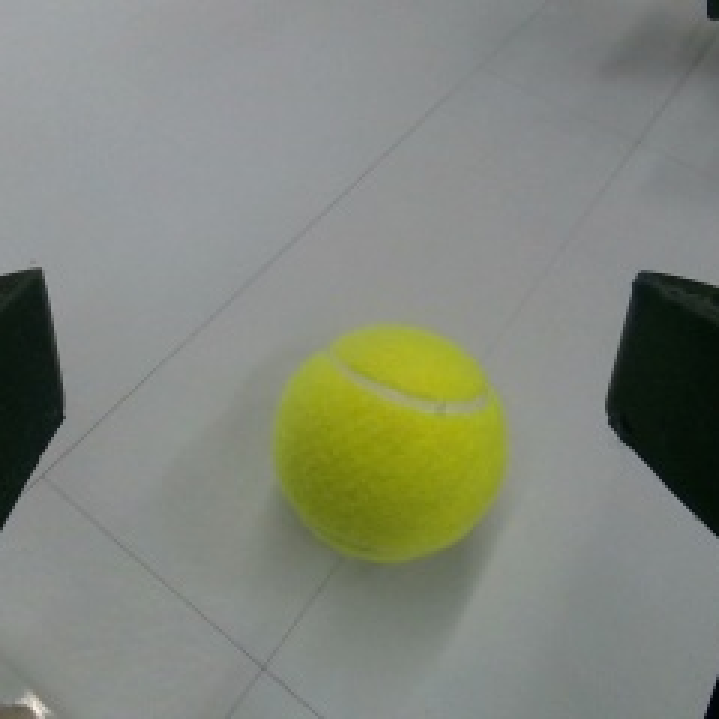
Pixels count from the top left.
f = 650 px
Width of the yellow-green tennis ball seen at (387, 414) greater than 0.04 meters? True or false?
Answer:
true
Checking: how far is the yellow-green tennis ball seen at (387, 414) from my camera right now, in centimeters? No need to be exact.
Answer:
The camera is 16 centimeters from the yellow-green tennis ball seen at (387, 414).
